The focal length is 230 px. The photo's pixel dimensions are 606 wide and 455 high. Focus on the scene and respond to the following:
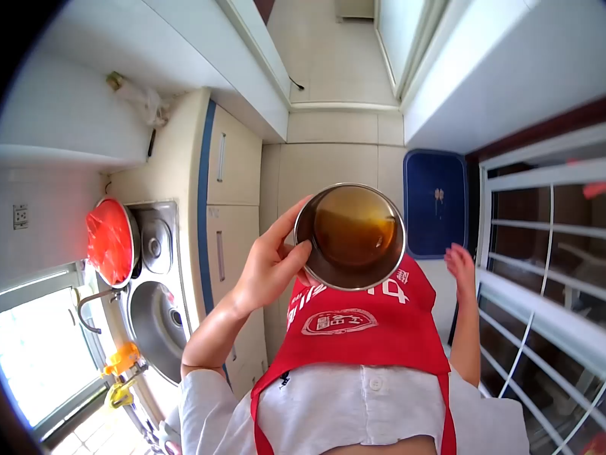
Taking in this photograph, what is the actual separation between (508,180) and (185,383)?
181.9 centimetres

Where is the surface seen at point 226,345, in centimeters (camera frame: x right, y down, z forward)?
(-11.9, 16.9, 29.9)

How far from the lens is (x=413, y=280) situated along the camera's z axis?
495 mm

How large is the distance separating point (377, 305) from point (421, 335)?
0.128 m

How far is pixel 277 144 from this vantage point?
4.517 feet

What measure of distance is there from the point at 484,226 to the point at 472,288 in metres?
1.061

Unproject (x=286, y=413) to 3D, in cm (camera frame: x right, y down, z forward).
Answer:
(-2.2, 16.7, 16.3)

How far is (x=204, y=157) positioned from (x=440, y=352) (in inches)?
32.18

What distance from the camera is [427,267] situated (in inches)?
47.24

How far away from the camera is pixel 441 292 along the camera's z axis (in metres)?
1.091

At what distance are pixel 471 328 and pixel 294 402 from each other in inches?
16.07

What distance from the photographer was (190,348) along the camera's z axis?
297 mm

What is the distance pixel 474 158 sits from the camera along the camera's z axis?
1.159 metres

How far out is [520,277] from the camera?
91.6 cm

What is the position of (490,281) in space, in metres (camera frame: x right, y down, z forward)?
(1.115, 0.318, 1.034)

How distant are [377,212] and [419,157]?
1.202m

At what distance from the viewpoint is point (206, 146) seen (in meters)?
0.746

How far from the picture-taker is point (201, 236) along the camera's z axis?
0.749 metres
